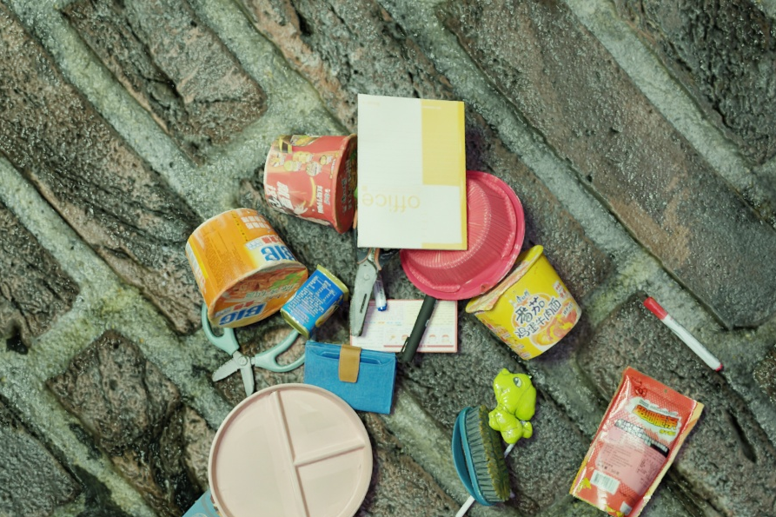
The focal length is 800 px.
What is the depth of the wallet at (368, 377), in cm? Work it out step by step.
Opposite edges: (304, 370), (394, 384)
True size ≈ 13.1 cm
Size in the image = √((394 - 304)² + (384 - 370)²) = 91 px
Depth = focal length × true size / size in the image = 800 × 13.1 / 91 = 115.2 cm
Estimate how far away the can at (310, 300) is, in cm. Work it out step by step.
Opposite edges: (337, 277), (292, 327)
True size ≈ 9.3 cm
Size in the image = √((337 - 292)² + (327 - 277)²) = 67 px
Depth = focal length × true size / size in the image = 800 × 9.3 / 67 = 111.0 cm
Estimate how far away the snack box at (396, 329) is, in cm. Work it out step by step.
Opposite edges: (349, 336), (457, 339)
True size ≈ 15.7 cm
Size in the image = √((457 - 349)² + (339 - 336)²) = 108 px
Depth = focal length × true size / size in the image = 800 × 15.7 / 108 = 116.3 cm
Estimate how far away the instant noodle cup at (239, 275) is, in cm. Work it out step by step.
Opposite edges: (226, 211), (264, 319)
True size ≈ 15.9 cm
Size in the image = √((264 - 226)² + (319 - 211)²) = 114 px
Depth = focal length × true size / size in the image = 800 × 15.9 / 114 = 111.6 cm
